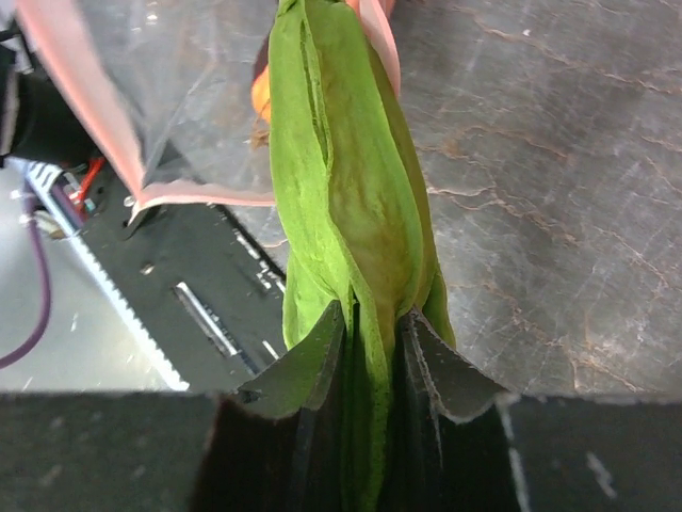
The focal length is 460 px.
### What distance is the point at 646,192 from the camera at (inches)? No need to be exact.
Looks like 9 in.

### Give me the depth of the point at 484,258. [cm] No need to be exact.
About 26 cm.

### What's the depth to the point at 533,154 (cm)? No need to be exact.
It's about 25 cm away.

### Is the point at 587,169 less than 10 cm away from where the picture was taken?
nope

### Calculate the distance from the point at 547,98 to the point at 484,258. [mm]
96 mm or so.

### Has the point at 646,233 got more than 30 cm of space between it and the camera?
nope

